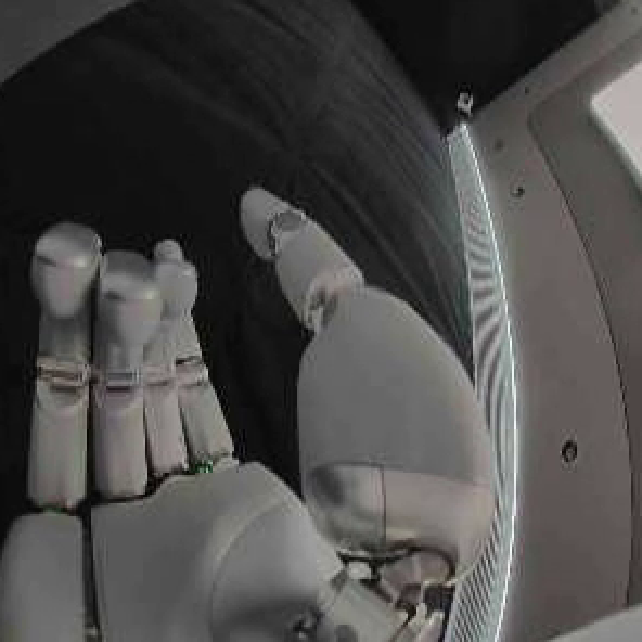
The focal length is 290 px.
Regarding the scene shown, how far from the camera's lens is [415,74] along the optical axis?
102.52 inches

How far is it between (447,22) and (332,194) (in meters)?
2.67

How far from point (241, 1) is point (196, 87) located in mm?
701

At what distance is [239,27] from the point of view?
2.981 feet

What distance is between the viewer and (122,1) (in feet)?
0.80

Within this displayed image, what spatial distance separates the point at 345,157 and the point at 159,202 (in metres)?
0.81

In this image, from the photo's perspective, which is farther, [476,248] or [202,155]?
[476,248]

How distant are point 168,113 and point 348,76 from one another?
120.5 centimetres

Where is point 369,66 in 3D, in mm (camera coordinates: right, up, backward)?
(426, 1402, -1778)

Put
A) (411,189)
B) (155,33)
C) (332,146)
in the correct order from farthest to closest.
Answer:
(411,189), (332,146), (155,33)

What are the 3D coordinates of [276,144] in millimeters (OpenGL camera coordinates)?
(-122, 442, -844)

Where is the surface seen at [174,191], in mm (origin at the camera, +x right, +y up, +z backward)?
(-311, 228, -556)

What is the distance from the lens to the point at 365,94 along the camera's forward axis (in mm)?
1512

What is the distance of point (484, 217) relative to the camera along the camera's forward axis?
6.929 feet

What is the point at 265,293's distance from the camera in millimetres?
660

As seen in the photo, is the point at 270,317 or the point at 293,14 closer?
the point at 270,317

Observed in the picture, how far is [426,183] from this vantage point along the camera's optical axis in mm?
1756

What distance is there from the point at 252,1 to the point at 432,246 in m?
1.33

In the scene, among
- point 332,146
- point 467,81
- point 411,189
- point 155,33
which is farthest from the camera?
point 467,81

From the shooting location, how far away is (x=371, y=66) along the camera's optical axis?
1826 millimetres

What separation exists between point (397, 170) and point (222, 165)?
3.564 feet

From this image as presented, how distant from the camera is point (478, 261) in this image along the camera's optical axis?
1.92m
